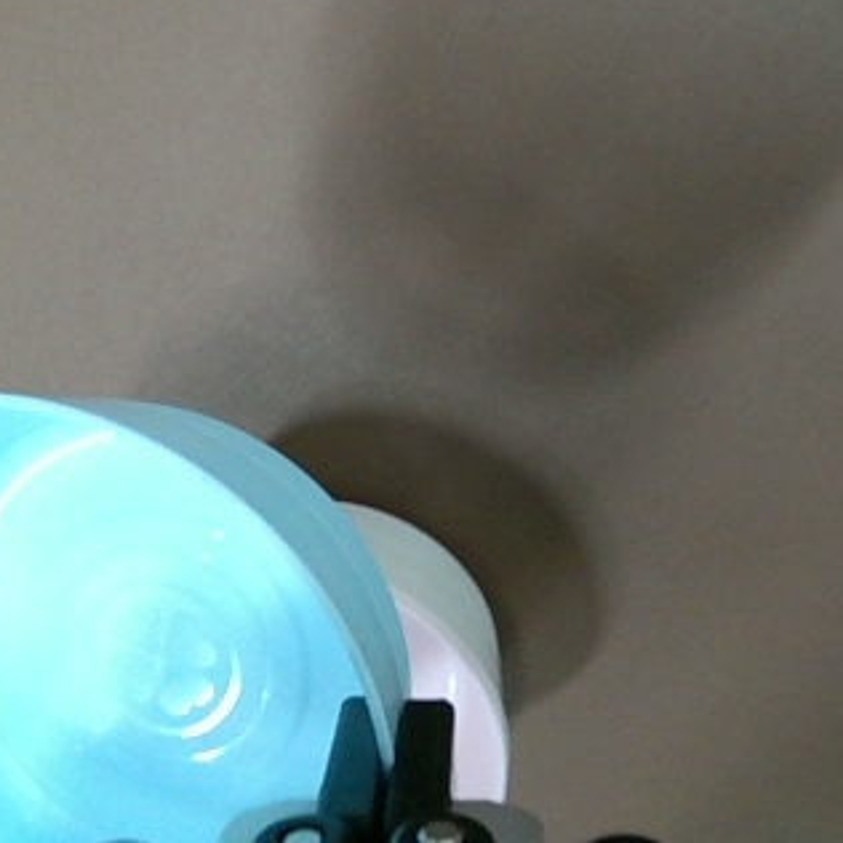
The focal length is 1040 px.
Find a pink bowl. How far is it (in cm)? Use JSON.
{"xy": [465, 673], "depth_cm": 25.7}
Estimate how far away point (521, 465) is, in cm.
29.1
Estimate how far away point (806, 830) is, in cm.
32.4
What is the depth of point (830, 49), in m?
0.230
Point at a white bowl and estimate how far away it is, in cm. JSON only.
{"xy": [430, 569], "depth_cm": 28.5}
